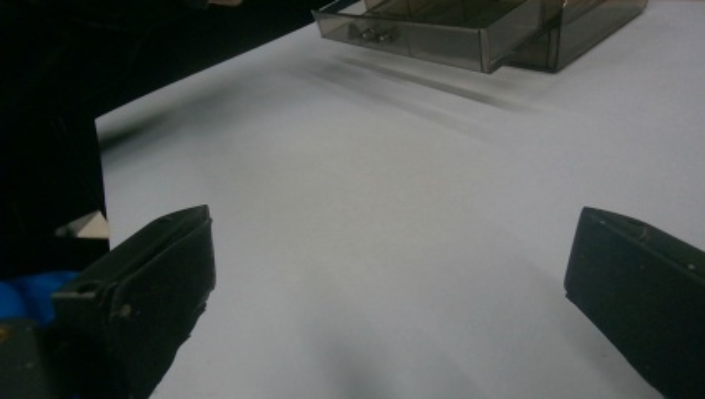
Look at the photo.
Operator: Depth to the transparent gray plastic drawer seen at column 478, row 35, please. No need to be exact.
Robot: About 23 centimetres
